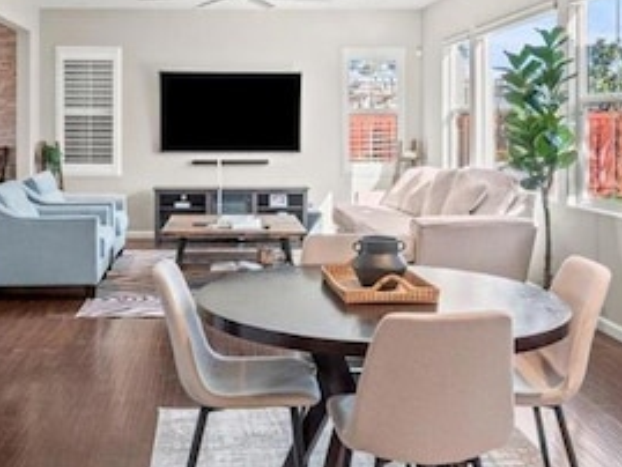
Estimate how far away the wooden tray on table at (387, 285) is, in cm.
288.8
